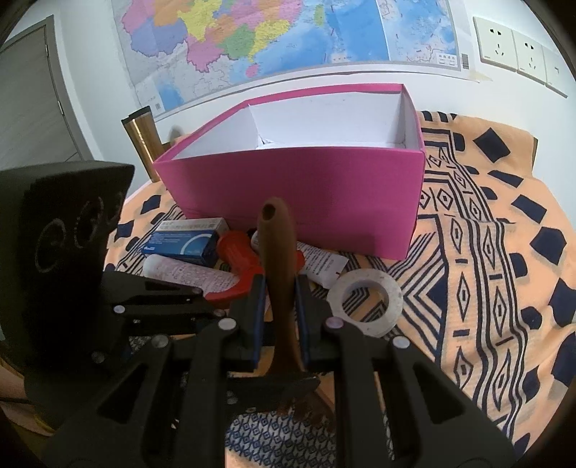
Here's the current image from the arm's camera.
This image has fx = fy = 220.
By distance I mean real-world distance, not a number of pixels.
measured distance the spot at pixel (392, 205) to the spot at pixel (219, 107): 49.5 centimeters.
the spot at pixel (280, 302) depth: 11.7 centimeters.
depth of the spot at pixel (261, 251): 11.9 centimeters.
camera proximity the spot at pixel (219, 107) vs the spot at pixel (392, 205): The spot at pixel (392, 205).
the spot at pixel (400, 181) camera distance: 12.5 centimeters.
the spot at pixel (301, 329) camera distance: 7.9 centimeters.
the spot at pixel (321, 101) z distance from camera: 32.2 centimeters.
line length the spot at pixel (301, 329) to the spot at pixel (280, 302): 3.9 centimeters.
